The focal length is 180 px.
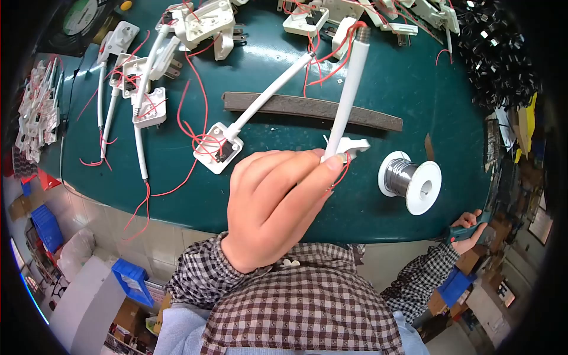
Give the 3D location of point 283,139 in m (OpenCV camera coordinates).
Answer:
(0.002, -0.038, 0.197)

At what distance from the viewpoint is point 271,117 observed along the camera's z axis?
188 mm

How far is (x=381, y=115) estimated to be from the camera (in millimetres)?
170

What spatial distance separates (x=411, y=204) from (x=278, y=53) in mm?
223

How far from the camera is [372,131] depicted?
0.20 metres

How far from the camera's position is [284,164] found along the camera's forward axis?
13.2 cm

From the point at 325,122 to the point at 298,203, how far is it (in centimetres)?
11.6

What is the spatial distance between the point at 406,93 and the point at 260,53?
202 millimetres

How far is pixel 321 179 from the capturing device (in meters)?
0.12

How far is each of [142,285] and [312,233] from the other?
171.7 cm

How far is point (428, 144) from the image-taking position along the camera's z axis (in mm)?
217

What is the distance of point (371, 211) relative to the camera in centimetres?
23.4

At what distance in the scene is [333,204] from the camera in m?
0.22

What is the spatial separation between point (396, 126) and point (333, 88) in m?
0.09

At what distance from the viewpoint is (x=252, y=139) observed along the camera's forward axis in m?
0.19

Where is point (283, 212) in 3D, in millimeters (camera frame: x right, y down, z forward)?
(1, 26, 119)

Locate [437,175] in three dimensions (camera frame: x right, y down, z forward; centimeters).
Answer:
(18.8, 0.2, 15.8)
